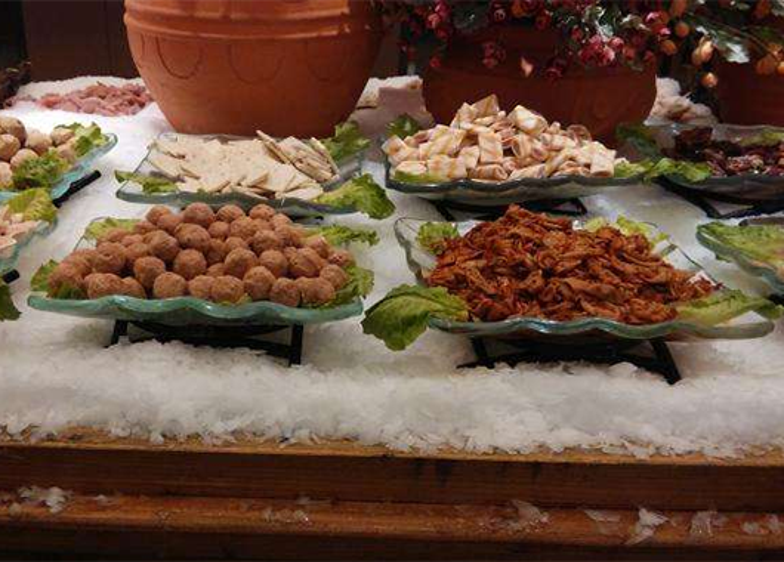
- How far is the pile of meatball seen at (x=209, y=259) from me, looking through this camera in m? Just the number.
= 1.4
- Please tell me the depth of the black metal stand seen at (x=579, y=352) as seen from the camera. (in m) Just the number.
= 1.4
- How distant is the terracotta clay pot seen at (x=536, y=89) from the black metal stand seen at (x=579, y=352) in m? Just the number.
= 0.7
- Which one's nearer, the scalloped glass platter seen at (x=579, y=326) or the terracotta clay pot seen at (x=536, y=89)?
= scalloped glass platter
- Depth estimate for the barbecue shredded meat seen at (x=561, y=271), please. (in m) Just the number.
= 1.4
